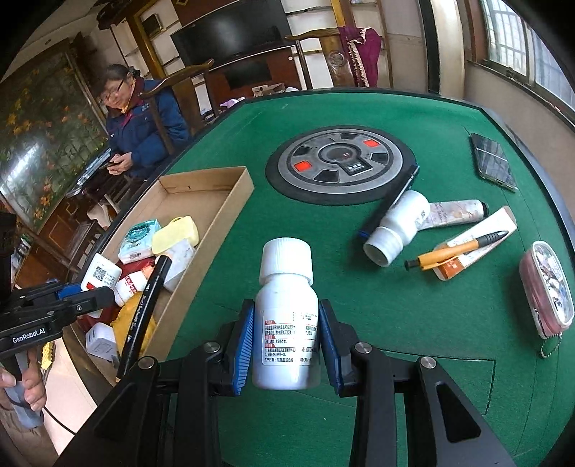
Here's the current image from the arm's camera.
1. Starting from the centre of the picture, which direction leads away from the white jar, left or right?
left
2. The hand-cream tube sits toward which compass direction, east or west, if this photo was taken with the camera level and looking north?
east
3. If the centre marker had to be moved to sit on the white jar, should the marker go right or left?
right
